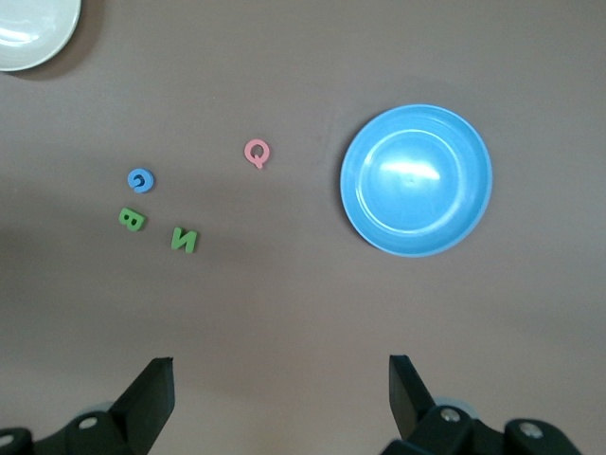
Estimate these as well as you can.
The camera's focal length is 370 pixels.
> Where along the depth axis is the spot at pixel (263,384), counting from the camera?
About 0.54 m
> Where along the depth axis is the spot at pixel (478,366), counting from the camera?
About 0.54 m
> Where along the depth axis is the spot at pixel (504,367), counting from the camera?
About 0.54 m
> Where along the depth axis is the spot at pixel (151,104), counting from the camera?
About 0.48 m
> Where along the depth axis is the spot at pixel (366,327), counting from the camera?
About 0.53 m
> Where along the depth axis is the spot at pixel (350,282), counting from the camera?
About 0.52 m
